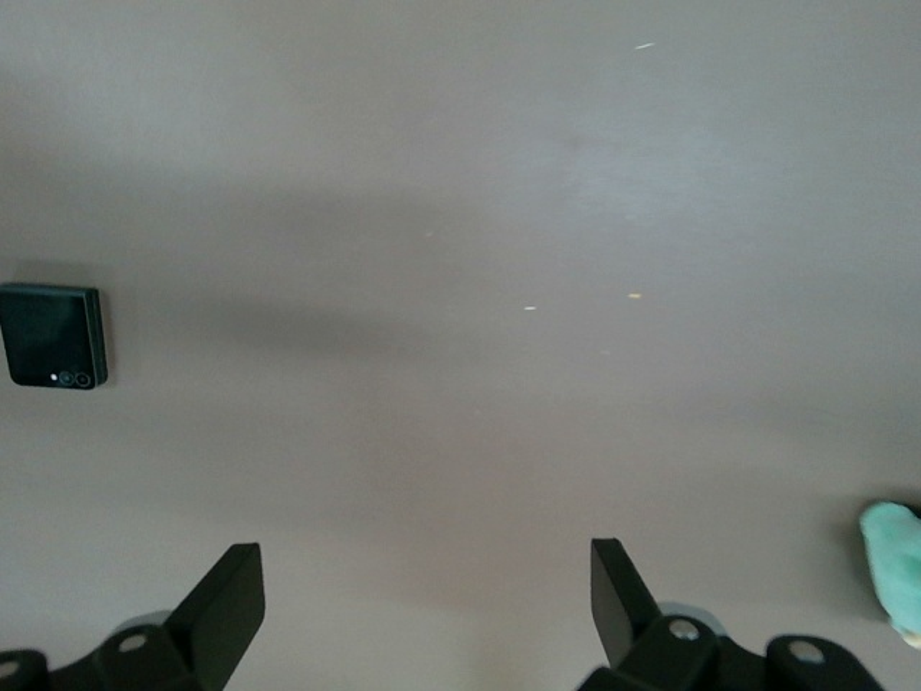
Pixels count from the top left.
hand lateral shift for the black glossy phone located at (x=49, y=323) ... 31.5 cm to the left
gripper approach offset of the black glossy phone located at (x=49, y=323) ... 28.3 cm
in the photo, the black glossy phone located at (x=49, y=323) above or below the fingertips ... above
